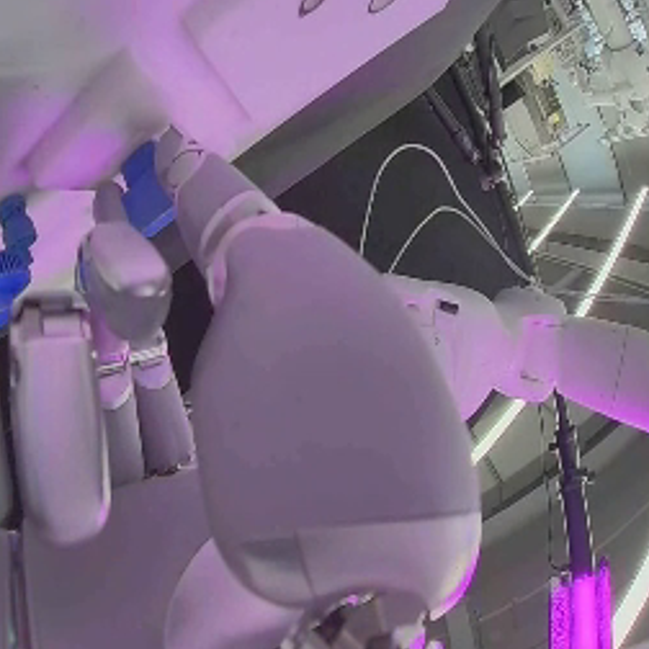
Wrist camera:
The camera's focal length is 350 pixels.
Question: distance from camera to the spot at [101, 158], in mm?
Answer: 102 millimeters.

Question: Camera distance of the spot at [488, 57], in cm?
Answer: 55.4 centimeters.

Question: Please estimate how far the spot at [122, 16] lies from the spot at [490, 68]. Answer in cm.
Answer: 69.3 centimeters.

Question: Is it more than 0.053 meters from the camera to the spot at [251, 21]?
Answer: Yes.

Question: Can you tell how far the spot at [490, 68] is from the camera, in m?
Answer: 0.562 meters.

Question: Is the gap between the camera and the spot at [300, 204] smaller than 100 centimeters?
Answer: Yes.

